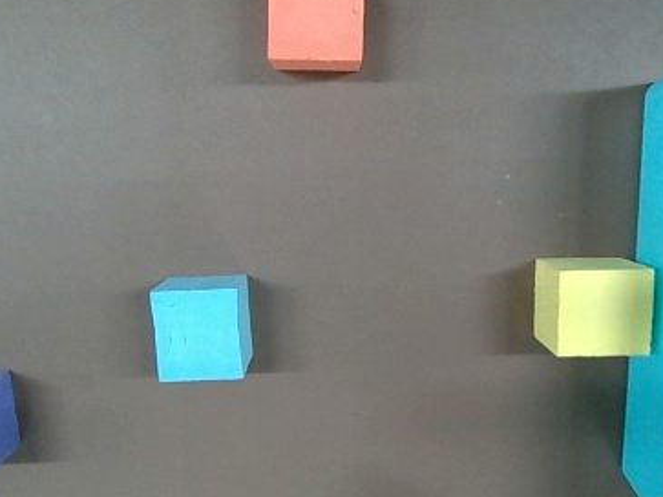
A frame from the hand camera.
the surface at (464, 39) camera distance: 19.9 in
estimated depth of the surface at (2, 88): 20.1 in
direct distance the surface at (347, 114)–the surface at (2, 88): 9.7 in
the surface at (322, 287) depth from viewpoint: 20.8 in
camera depth of the surface at (391, 174): 20.4 in
